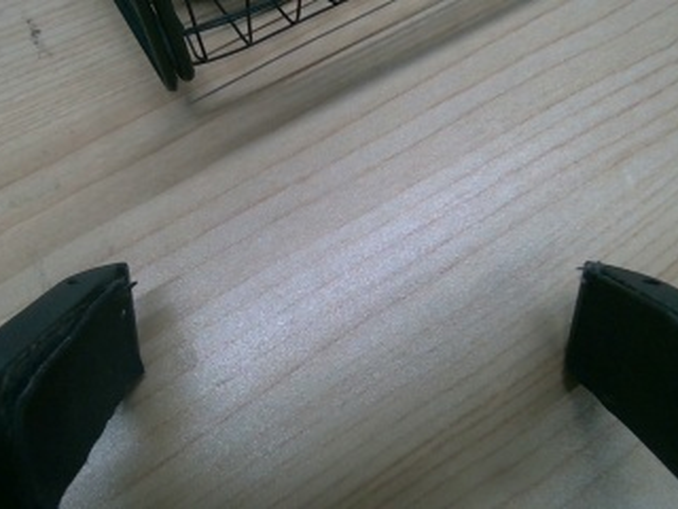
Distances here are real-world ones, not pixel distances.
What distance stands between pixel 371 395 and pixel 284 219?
4.7 centimetres

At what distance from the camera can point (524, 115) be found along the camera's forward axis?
12.8 cm

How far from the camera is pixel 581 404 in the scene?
105 mm

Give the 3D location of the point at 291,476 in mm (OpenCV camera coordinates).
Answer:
(-10, 47, 96)

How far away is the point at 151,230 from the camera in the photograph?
0.366ft

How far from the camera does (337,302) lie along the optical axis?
10.9cm

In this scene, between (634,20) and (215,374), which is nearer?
(215,374)

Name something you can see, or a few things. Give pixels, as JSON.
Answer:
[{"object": "wire basket", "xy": [202, 26]}]

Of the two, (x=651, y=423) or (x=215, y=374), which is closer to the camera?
(x=651, y=423)

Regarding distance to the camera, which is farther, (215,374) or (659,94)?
(659,94)

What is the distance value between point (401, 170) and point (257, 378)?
63mm

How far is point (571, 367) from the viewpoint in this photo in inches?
4.18

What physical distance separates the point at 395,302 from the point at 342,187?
32 millimetres

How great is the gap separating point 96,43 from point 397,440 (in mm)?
135

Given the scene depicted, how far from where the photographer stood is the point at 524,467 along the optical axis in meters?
0.100

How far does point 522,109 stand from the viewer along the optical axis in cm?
12.9

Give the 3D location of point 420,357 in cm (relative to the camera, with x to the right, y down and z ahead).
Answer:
(1.8, 2.3, 10.6)

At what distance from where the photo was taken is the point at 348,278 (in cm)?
11.1
